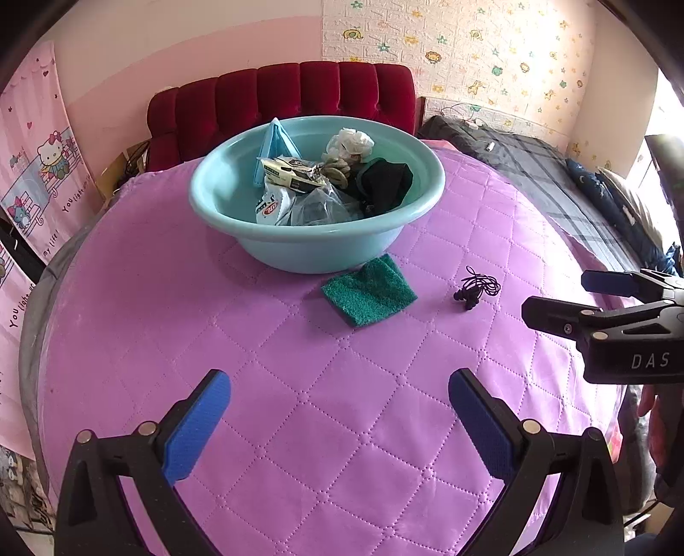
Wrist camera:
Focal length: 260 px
The vertical direction in the picture that takes the headboard near (x=299, y=94) to the cloth near (x=370, y=291) is down.
Pushing the headboard near (x=299, y=94) to the bowl near (x=316, y=252) moves it, in depth from the camera, closer
toward the cloth near (x=370, y=291), the camera-relative depth direction for the headboard near (x=299, y=94): closer
In image terms, the vertical direction the headboard near (x=299, y=94) must move to reach the bowl near (x=316, y=252) is down.
